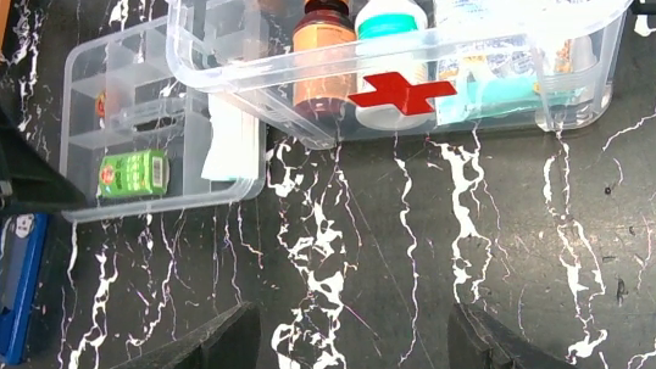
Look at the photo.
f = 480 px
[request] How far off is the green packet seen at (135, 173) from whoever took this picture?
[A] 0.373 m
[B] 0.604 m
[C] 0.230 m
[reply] A
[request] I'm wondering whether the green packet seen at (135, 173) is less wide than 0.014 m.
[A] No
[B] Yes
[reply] A
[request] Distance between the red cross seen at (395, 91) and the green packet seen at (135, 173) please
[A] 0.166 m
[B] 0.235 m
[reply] B
